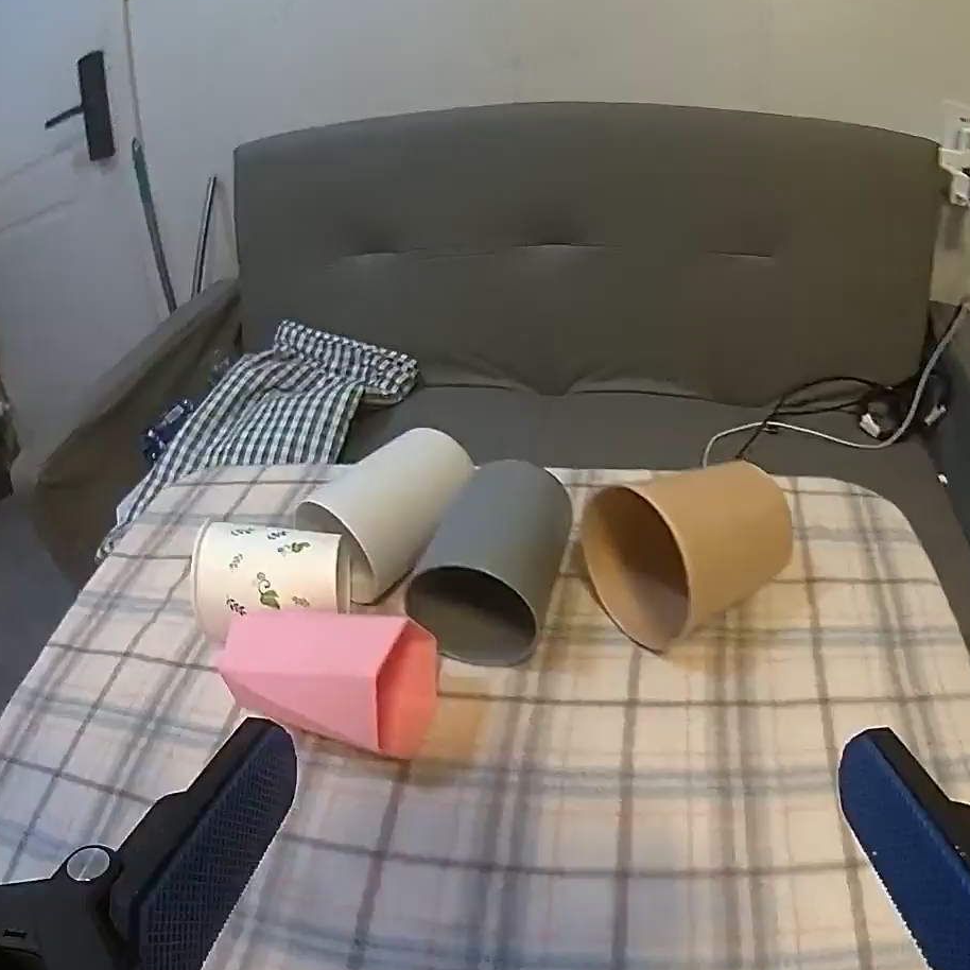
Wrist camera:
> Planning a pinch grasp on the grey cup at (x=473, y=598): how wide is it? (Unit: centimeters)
About 6.5 centimeters
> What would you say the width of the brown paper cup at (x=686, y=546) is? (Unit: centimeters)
About 7.4 centimeters
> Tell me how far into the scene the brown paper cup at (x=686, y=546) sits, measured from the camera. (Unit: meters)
About 0.296 meters
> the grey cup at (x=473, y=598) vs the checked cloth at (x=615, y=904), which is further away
The grey cup
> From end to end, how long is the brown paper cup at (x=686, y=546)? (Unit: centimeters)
About 11.6 centimeters
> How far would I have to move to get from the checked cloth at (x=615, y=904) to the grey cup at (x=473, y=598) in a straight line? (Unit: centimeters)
About 18.2 centimeters
